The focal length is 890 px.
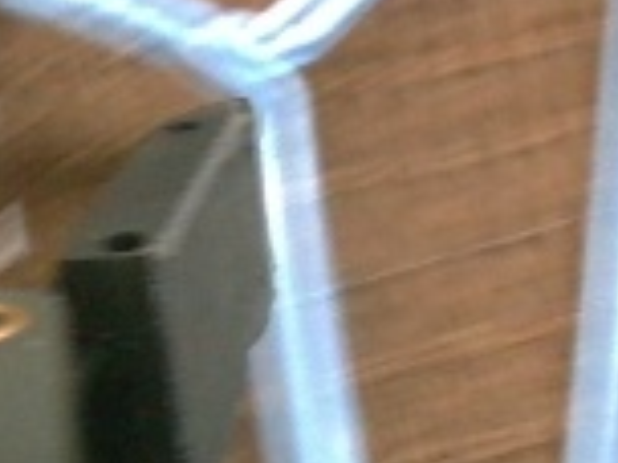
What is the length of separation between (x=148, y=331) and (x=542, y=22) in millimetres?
198

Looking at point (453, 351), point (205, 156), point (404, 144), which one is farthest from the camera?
point (404, 144)

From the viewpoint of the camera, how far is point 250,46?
0.781 ft

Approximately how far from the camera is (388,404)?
203 mm

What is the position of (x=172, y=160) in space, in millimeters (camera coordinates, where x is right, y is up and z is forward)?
(-15, 8, 102)

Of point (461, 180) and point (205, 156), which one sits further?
point (461, 180)

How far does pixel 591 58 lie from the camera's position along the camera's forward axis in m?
0.245

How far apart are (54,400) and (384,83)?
17.9 cm

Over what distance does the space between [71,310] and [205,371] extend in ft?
0.048

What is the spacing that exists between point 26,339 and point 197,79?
0.164 metres

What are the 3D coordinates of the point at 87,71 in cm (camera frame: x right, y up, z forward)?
(-5.4, 4.0, 23.3)

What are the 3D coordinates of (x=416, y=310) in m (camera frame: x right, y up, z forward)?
(0.027, -0.019, 0.212)

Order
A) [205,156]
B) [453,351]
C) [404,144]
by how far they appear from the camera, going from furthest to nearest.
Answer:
1. [404,144]
2. [453,351]
3. [205,156]

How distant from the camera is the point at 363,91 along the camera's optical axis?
0.236 meters

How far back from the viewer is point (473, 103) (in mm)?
236

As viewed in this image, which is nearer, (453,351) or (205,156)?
(205,156)

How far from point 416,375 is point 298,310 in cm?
3.2

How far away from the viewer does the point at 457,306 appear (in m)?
0.213

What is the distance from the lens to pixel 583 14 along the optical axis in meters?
0.251

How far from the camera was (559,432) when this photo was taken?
0.202 metres

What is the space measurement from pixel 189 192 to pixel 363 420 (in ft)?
0.397

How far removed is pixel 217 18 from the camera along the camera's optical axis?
24.3 cm

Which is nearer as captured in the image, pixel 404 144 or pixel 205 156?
pixel 205 156
